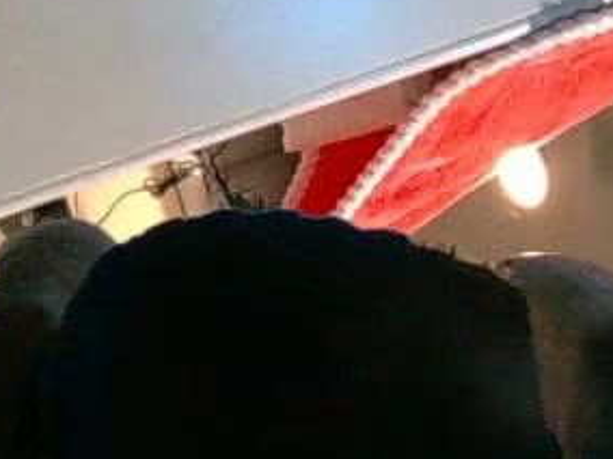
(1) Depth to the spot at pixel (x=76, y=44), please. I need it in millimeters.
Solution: Approximately 255 mm
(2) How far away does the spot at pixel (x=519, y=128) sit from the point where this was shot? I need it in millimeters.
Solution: Approximately 377 mm
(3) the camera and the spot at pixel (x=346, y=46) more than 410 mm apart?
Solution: No
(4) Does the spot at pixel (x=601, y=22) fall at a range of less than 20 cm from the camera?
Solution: No
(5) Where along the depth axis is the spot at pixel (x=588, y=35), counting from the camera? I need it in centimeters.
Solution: Approximately 31.2 cm
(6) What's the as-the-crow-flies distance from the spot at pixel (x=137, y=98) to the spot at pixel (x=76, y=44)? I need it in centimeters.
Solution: Approximately 2.7 cm
